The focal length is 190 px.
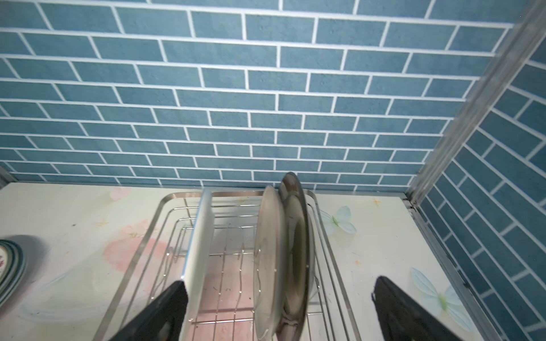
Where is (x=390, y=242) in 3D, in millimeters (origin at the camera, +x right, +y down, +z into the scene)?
(267, 141, 455)

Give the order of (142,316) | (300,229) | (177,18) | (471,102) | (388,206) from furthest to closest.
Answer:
(388,206) → (471,102) → (177,18) → (300,229) → (142,316)

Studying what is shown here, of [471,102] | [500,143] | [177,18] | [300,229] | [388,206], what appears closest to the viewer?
[300,229]

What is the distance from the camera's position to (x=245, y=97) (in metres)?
0.419

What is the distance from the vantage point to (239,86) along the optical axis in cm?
40.4

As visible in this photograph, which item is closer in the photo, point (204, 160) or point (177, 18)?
point (177, 18)

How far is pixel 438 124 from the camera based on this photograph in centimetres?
45.5

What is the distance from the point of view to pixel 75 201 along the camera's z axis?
0.506 m

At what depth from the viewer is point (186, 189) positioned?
0.550 m

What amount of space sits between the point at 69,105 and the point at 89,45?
0.158m

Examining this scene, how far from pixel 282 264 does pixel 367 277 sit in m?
0.275

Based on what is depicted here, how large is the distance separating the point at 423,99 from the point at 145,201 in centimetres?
71.4

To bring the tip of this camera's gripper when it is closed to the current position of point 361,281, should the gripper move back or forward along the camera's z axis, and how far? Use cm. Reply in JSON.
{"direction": "forward", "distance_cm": 29.5}

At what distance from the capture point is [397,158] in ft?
1.700

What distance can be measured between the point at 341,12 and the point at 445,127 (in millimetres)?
356

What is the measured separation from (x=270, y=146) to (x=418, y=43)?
1.151 feet

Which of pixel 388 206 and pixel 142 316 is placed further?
pixel 388 206

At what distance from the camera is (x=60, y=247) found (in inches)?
16.42

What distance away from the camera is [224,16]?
0.332 meters

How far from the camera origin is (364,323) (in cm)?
33.8

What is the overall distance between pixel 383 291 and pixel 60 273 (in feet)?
1.888

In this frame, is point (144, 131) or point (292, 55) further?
point (144, 131)

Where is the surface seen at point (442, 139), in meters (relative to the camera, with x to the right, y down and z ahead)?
(0.410, -0.093, 0.477)

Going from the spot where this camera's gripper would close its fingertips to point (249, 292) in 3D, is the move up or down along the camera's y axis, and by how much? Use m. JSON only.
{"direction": "down", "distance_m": 0.152}

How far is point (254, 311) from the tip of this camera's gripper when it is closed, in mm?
297

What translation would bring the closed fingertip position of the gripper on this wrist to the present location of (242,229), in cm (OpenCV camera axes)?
(-8.5, 6.5, 37.0)

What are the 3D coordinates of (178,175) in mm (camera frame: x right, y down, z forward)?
(-291, -7, 561)
